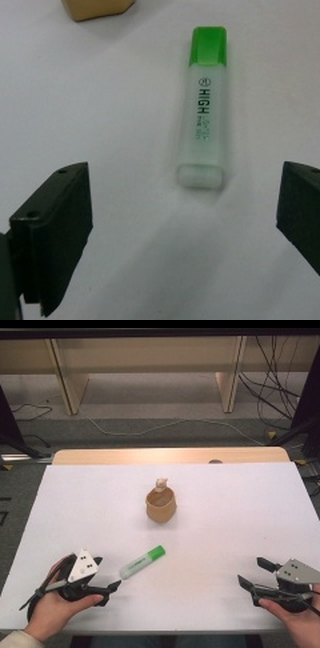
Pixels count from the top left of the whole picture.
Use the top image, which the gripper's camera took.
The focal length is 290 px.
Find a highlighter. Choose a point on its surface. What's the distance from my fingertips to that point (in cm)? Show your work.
Where the fingertips would meet: pixel (187, 176), depth ≈ 11.2 cm
Highlighter: pixel (204, 111), depth ≈ 16.9 cm
Ahead = object depth - fingertip depth = 16.9 - 11.2 = 5.7 cm
Right of the fingertips ≈ 1.6 cm
Down from the fingertips ≈ -3.5 cm
Straight-line distance = √(ahead² + right² + down²) = √(5.7² + 1.6² + (-3.5)²) = 6.9 cm
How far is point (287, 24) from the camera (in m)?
0.22
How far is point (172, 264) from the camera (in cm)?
13.7
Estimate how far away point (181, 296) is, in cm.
12.9
